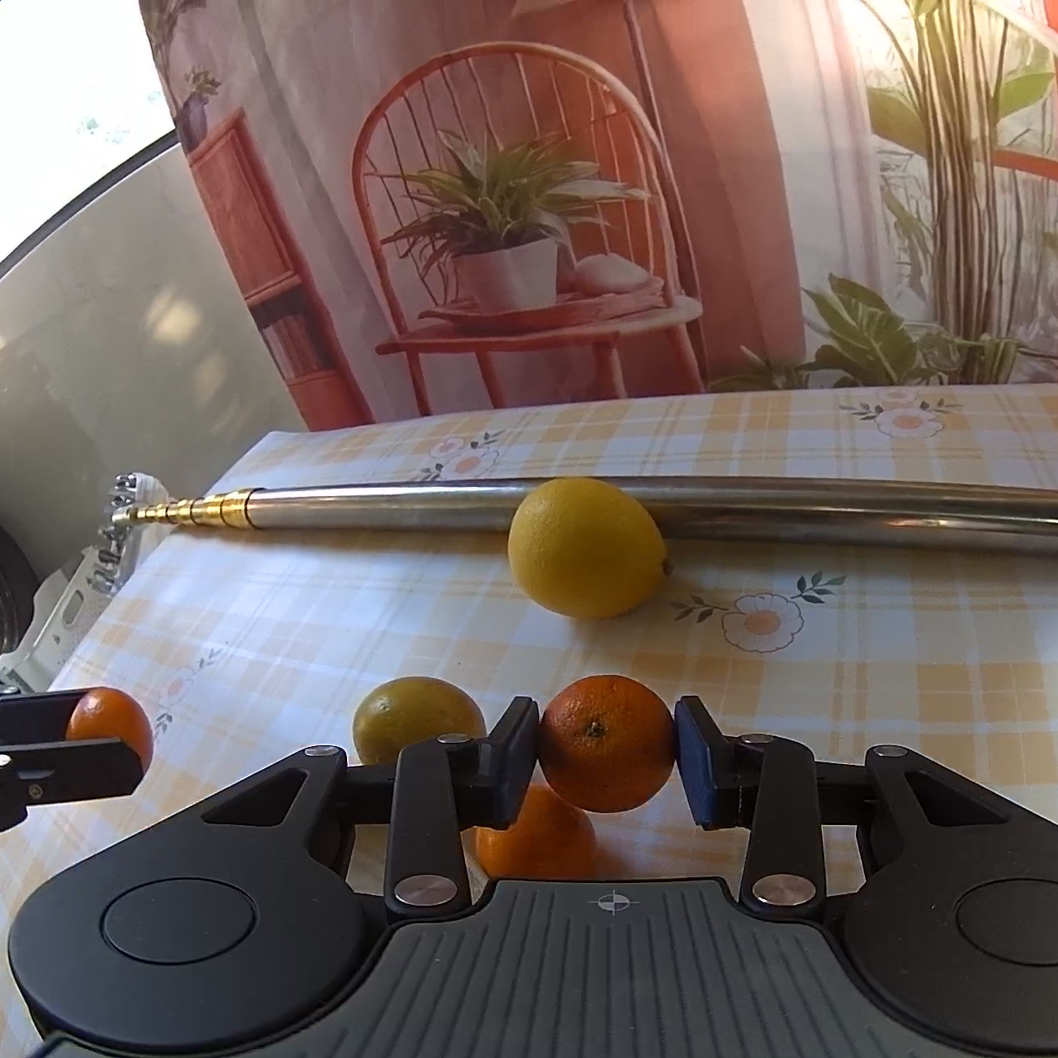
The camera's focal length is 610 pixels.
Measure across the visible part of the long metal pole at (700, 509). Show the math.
Real size ~ 2.6 cm
Edge pixels: (699, 537), (702, 476)
Size in pixels = sqrt((702 - 699)**2 + (537 - 476)**2) = 61 px
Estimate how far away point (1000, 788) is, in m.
0.15
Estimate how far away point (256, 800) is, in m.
0.07
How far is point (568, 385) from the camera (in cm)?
73.2
